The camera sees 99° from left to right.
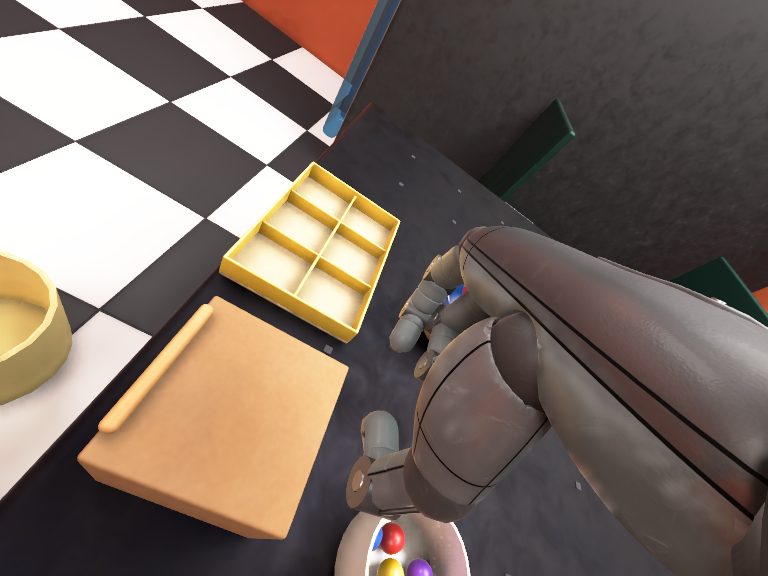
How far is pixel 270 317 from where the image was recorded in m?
0.40

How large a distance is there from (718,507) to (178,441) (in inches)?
9.74

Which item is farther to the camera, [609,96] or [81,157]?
[609,96]

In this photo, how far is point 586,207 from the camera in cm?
165.0

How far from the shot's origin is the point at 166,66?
164.7cm

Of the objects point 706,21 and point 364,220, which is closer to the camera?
point 364,220

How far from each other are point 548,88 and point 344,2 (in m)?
1.81

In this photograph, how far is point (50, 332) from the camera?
723 millimetres

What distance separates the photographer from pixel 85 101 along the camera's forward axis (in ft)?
4.26

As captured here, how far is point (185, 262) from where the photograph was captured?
1.16 meters

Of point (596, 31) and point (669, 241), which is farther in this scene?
point (669, 241)

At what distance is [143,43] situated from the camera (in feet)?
5.41

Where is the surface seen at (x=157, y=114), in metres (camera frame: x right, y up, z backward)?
(-1.008, 0.772, -1.451)

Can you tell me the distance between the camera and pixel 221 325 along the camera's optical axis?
0.26 m

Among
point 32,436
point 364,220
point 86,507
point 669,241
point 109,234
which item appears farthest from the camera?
point 669,241

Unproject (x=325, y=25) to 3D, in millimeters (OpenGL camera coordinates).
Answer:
(-437, 1961, -2435)

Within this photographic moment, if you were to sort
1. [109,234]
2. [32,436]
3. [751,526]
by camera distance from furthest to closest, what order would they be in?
[109,234], [32,436], [751,526]

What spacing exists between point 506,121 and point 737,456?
170.2cm

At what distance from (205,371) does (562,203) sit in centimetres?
183.6

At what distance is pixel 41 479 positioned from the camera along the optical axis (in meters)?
0.24

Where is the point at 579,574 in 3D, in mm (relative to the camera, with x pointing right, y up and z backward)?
(257, -377, -429)

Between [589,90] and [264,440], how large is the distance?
1.70 meters

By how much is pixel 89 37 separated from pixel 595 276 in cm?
228.5
